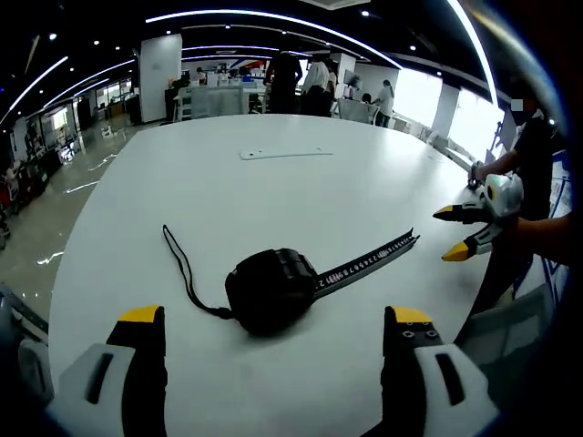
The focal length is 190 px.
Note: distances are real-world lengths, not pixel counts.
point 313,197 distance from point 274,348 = 284 mm
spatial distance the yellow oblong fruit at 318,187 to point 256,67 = not visible
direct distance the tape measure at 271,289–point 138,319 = 107 mm
